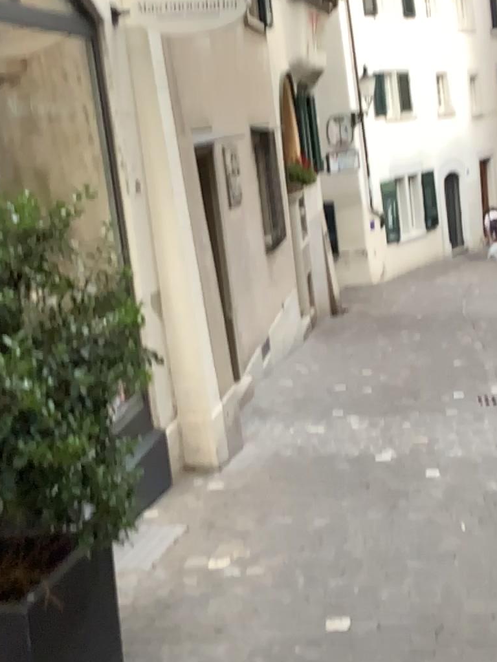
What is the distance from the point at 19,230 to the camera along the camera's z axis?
102 inches

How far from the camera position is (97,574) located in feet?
9.44

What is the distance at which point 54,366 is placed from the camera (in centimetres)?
258

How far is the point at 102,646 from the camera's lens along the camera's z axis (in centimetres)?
291

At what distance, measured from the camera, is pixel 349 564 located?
14.3 ft

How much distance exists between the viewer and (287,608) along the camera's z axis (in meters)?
3.94

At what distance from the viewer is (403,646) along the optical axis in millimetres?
3519

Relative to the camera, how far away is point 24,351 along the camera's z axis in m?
2.51
